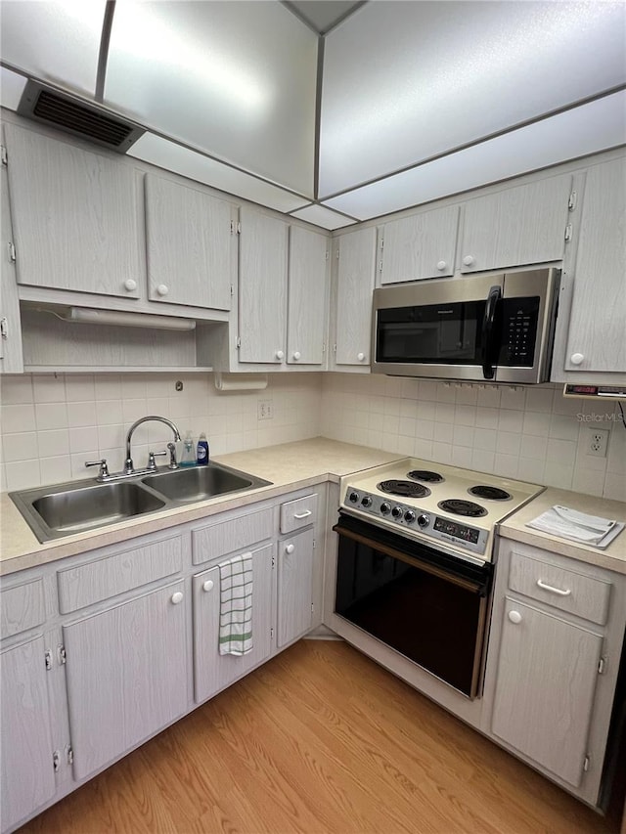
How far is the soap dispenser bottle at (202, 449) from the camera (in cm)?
211.9
